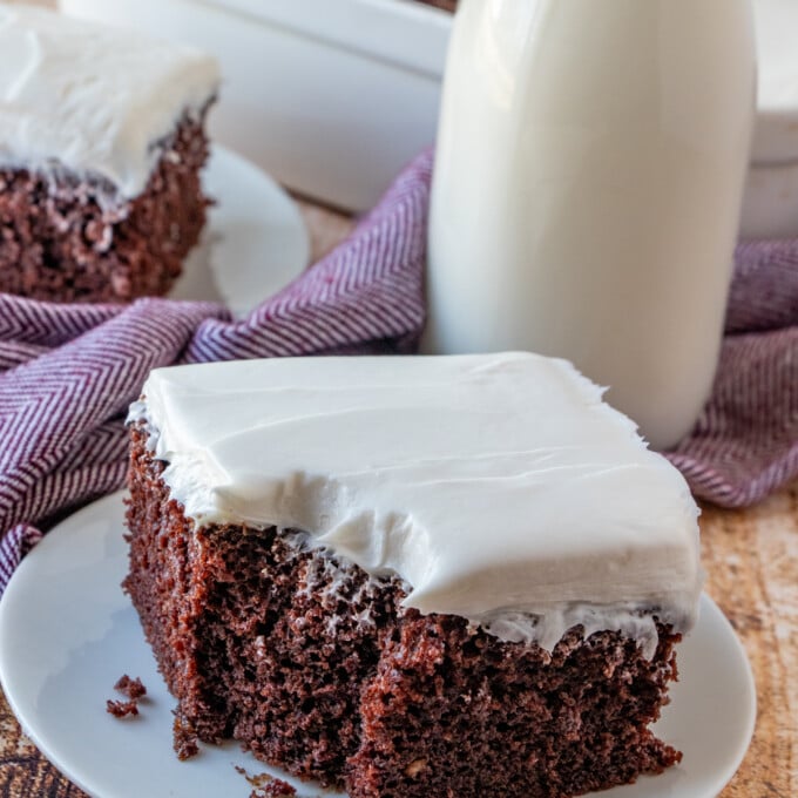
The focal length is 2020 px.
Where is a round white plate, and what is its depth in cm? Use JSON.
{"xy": [243, 238], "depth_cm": 60.4}
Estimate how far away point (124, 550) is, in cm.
44.9
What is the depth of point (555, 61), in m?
0.464
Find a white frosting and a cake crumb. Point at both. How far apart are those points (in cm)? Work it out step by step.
White frosting: at (440, 480), depth ~ 38.2 cm
Cake crumb: at (266, 784), depth ~ 39.4 cm
Offset across the image ~ 6.9 cm
Depth offset = 39.4 - 38.2 = 1.2 cm
Straight-line distance = sqrt(offset across the image**2 + depth offset**2) = sqrt(6.9**2 + 1.2**2) = 7.0 cm
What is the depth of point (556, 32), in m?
0.463
